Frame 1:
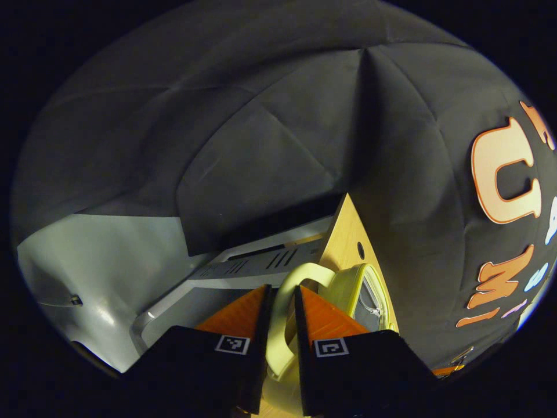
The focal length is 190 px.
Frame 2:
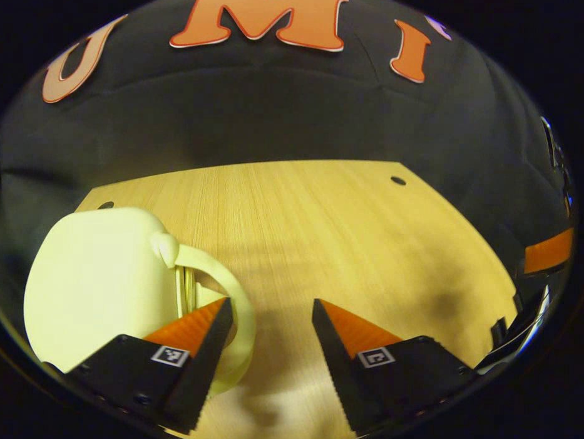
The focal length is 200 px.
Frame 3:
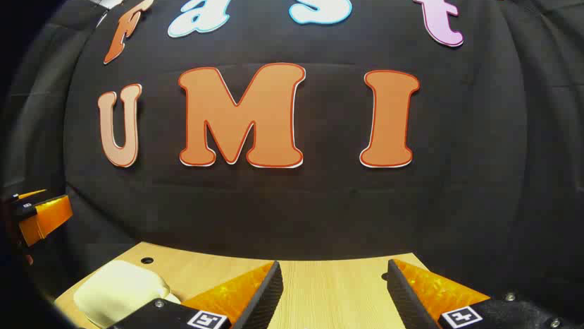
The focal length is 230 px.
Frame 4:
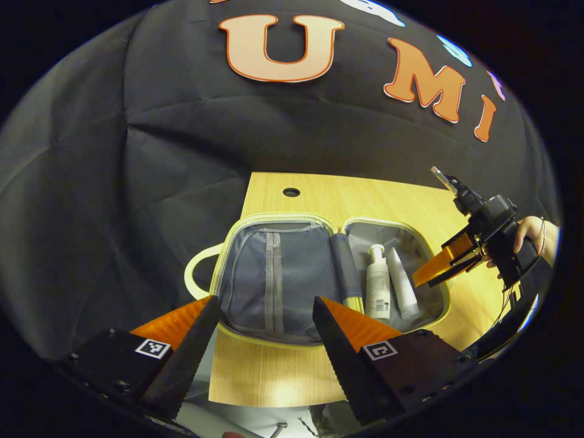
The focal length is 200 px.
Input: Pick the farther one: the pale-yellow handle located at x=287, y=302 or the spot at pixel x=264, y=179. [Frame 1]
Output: The spot at pixel x=264, y=179.
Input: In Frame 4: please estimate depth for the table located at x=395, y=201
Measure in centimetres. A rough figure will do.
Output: 70 centimeters.
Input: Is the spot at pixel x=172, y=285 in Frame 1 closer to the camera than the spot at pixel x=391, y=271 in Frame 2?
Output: Nope.
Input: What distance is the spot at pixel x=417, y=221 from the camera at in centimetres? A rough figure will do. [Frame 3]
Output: 64 centimeters.
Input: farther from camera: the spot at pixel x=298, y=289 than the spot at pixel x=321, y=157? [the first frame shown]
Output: Nope.
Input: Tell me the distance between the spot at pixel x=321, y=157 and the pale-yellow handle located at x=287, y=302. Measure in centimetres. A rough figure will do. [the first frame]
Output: 51 centimeters.
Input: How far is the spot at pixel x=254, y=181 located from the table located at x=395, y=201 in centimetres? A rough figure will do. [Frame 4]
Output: 56 centimeters.
